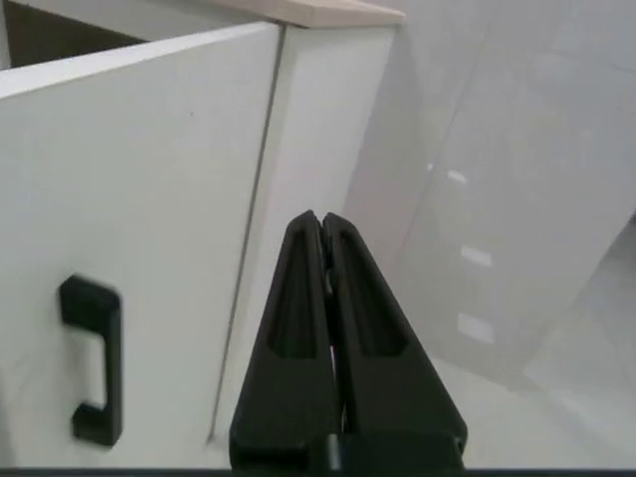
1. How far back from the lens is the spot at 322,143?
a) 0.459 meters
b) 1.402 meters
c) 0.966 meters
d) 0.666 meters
d) 0.666 meters
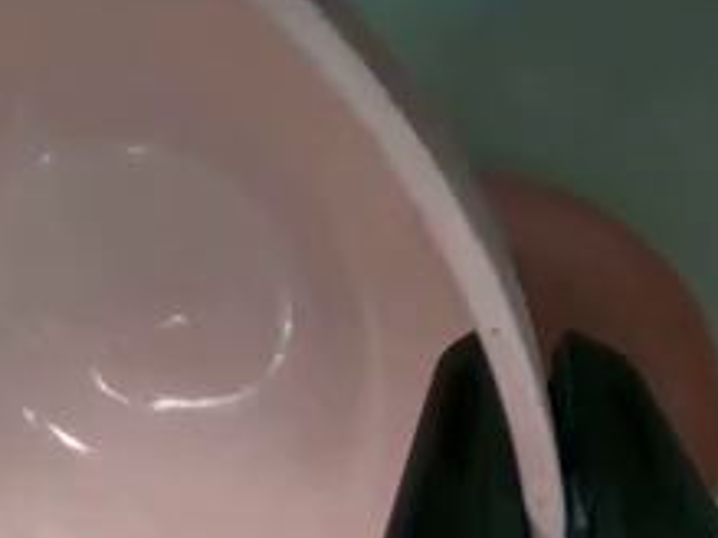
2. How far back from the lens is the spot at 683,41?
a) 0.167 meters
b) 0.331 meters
b) 0.331 meters
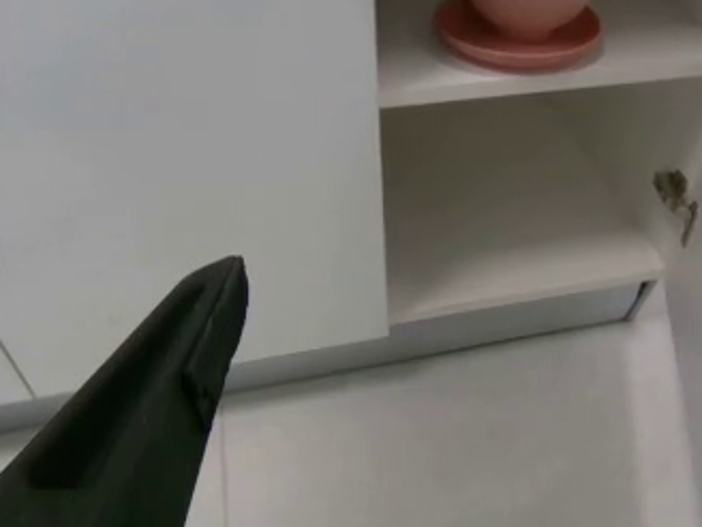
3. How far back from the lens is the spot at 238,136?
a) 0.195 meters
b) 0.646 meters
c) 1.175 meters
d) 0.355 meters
b) 0.646 meters
